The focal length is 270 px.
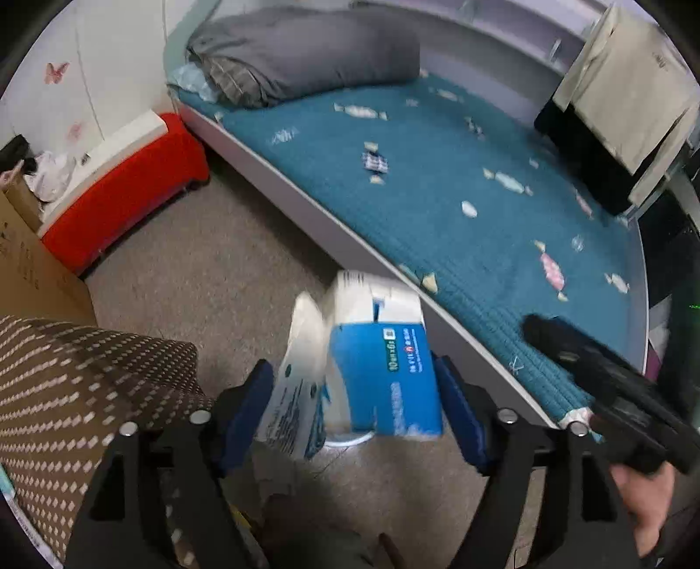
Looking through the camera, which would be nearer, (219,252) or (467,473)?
(467,473)

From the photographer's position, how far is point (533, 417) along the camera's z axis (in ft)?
1.191

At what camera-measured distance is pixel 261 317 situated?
80.1 centimetres

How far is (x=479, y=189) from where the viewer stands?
0.579m

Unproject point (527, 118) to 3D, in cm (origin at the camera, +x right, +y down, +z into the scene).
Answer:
(82.8, -81.7, 86.4)

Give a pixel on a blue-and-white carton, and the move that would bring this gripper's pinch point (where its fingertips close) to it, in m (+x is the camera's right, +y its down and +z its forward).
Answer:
(385,372), offset (0.014, -0.003, -0.027)

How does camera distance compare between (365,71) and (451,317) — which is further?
(365,71)

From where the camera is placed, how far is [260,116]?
620mm

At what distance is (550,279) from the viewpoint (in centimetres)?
48.2

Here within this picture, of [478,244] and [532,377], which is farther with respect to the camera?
[478,244]

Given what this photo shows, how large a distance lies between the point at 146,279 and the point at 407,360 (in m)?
1.051

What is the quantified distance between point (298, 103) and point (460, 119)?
572mm

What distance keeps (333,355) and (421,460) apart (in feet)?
2.501

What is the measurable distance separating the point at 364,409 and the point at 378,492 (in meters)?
0.748

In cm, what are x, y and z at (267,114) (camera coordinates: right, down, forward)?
(-24.6, -51.3, 62.7)

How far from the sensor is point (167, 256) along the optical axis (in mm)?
846

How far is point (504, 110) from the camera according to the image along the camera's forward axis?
924mm

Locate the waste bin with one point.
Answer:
(350, 440)

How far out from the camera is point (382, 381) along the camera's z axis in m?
0.101
